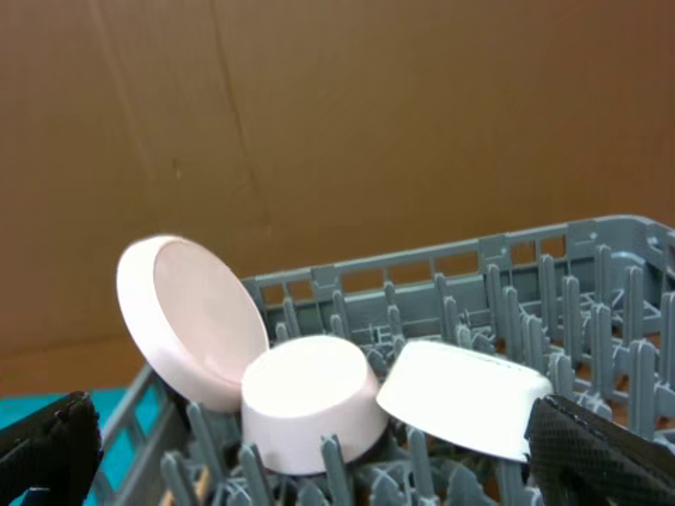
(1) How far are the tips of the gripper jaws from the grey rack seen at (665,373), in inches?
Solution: 15.9
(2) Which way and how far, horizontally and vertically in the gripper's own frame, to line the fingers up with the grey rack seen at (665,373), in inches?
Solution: right: 11.3 and down: 6.8
